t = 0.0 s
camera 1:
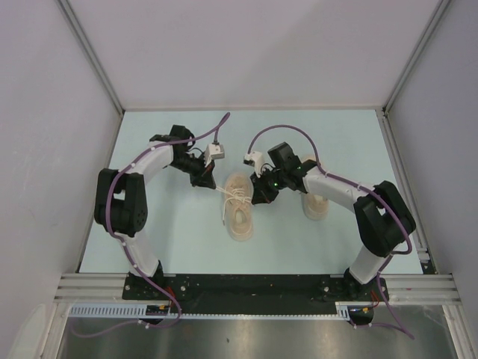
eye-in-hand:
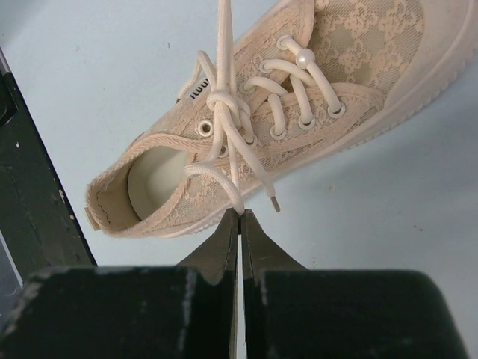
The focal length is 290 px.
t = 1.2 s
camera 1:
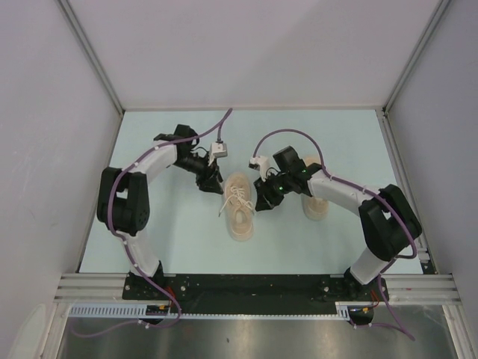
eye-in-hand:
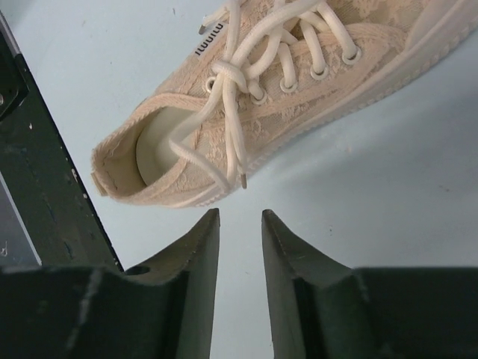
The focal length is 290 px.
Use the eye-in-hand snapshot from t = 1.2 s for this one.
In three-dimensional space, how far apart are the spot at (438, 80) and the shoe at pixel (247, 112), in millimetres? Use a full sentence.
Going straight from the spot at (438, 80) to the shoe at pixel (247, 112) covers 114mm.
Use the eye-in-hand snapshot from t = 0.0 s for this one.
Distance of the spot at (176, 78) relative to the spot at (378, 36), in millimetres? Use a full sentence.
The spot at (176, 78) lies at a distance from the spot at (378, 36) of about 156mm.
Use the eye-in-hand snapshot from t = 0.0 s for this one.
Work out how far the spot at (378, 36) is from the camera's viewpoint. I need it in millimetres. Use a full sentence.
The estimated depth of the spot at (378, 36) from the camera is 147mm.
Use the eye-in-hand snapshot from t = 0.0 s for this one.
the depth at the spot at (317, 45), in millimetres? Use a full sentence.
Measured from the camera, the spot at (317, 45) is 166mm away.
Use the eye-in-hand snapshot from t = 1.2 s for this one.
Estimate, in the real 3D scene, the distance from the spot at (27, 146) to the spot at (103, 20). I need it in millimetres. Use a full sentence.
A straight line from the spot at (27, 146) to the spot at (103, 20) would be 175mm long.
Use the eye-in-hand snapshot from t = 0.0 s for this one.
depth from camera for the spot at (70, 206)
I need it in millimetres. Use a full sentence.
The distance between the camera and the spot at (70, 206) comes out to 308mm.
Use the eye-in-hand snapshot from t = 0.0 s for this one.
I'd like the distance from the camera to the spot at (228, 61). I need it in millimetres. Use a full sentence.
Relative to the camera, the spot at (228, 61) sits at a depth of 139mm.
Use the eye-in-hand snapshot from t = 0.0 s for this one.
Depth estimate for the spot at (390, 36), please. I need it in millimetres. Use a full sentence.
The image puts the spot at (390, 36) at a depth of 142mm.
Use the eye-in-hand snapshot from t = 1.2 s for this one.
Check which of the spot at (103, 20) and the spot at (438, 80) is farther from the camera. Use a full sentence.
Between the spot at (103, 20) and the spot at (438, 80), the greater distance from the camera belongs to the spot at (103, 20).
